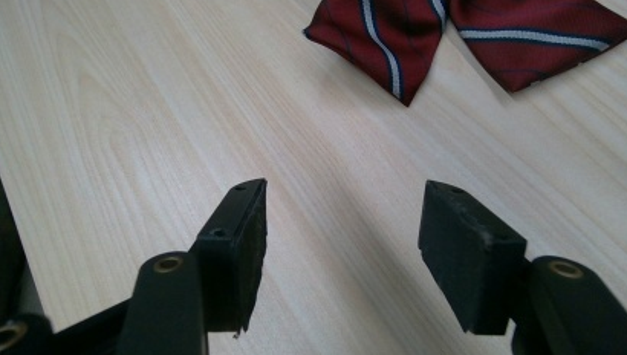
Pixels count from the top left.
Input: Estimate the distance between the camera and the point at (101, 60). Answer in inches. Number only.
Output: 8.1
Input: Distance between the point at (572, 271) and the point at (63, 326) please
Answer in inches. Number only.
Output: 8.1
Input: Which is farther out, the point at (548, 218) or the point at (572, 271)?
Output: point at (548, 218)
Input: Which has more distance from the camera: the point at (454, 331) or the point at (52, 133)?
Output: point at (52, 133)
